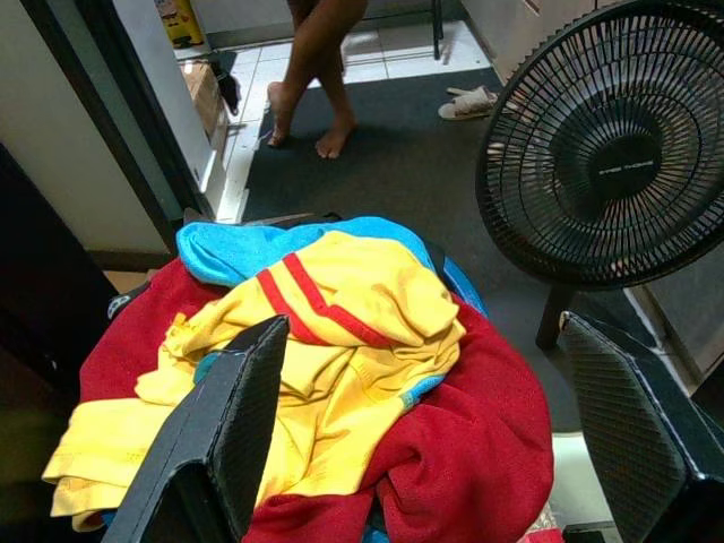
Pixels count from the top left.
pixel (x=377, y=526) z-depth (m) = 0.260
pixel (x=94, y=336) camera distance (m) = 0.405
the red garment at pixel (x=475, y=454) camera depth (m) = 0.259
